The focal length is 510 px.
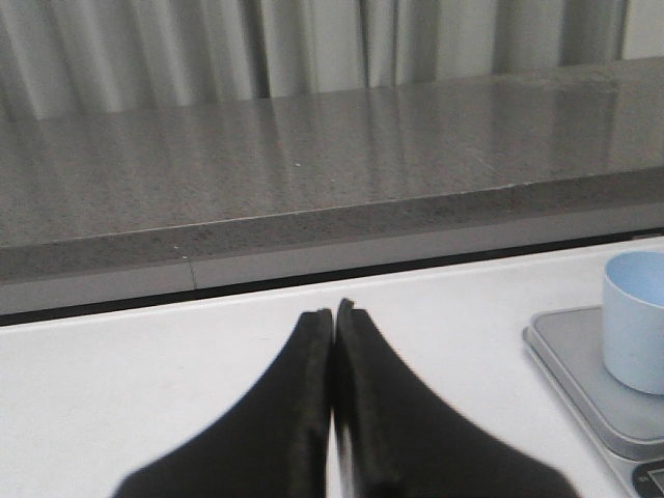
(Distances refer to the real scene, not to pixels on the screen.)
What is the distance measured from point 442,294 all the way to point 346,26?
714 millimetres

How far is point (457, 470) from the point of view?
61 millimetres

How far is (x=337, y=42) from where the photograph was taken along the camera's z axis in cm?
108.5

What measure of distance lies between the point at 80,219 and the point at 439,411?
585mm

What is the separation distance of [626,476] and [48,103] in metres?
1.134

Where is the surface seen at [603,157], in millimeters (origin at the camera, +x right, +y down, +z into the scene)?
(333, -85, 631)

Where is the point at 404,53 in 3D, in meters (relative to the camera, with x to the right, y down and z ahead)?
(0.156, -0.378, 1.120)

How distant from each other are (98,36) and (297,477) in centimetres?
111.9

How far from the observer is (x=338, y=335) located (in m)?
0.112

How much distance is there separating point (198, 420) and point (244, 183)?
30.8 centimetres

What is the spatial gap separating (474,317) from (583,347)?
0.396 feet

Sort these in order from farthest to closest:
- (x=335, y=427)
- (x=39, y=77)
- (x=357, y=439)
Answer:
(x=39, y=77) → (x=335, y=427) → (x=357, y=439)

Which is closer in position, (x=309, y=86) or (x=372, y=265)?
(x=372, y=265)

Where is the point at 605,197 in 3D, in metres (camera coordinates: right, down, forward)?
(0.319, -0.033, 0.600)

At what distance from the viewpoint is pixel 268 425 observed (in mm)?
71

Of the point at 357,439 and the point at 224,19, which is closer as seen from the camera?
the point at 357,439

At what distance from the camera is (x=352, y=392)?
8.8 centimetres

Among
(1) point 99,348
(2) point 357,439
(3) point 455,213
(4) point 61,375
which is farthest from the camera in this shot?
(3) point 455,213

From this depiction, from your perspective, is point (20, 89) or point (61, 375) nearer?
point (61, 375)

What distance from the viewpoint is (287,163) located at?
2.307ft

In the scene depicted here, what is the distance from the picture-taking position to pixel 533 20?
1.151 meters

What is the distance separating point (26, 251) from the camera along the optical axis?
1.743 ft

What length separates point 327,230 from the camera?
56.7cm
